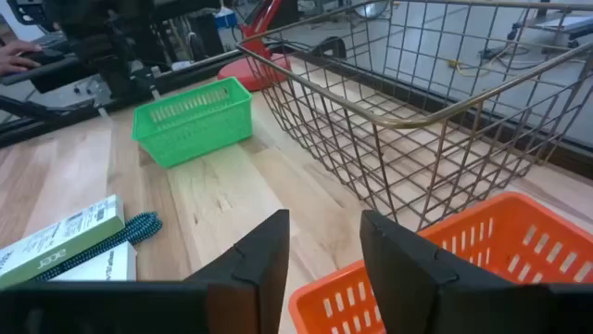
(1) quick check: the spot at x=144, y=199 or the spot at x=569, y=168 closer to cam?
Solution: spot at x=569, y=168
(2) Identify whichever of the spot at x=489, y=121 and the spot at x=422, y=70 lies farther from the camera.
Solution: spot at x=422, y=70
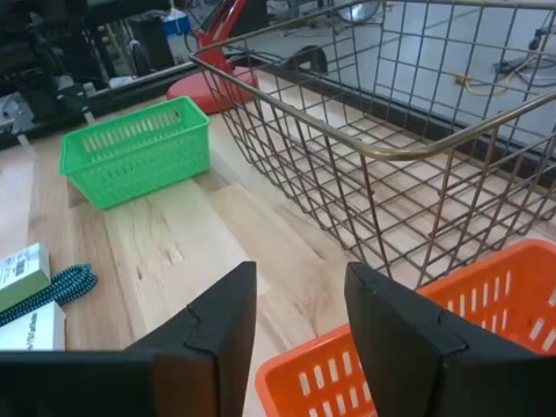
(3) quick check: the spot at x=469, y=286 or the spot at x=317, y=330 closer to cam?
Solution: spot at x=469, y=286
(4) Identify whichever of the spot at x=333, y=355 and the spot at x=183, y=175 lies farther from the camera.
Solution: spot at x=183, y=175
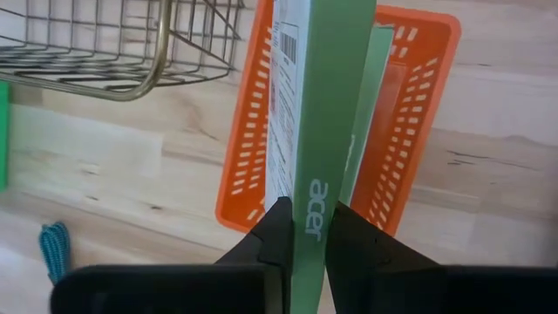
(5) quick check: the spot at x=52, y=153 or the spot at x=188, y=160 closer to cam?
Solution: spot at x=188, y=160
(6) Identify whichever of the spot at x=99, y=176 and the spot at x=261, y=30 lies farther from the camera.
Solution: spot at x=99, y=176
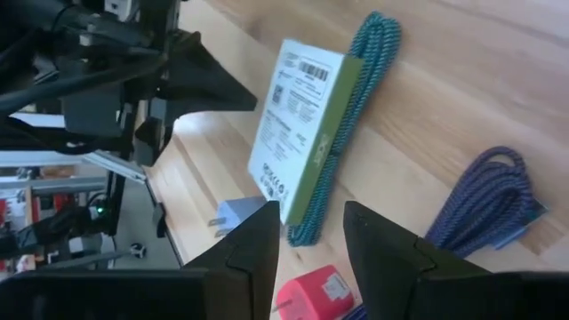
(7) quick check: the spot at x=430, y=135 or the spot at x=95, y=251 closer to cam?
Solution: spot at x=430, y=135
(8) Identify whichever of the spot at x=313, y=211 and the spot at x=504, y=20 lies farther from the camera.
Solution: spot at x=313, y=211
